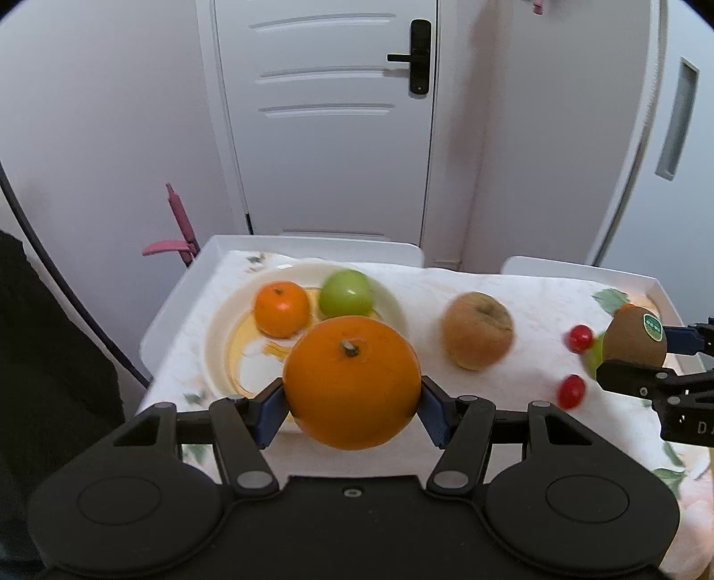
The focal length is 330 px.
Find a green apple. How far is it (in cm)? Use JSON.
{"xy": [346, 292], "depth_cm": 31.2}
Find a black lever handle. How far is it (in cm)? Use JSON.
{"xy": [420, 47], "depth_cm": 81.3}
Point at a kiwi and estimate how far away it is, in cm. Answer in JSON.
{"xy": [633, 333], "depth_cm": 14.6}
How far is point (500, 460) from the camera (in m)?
0.239
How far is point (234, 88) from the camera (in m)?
0.974
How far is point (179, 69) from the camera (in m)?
0.769
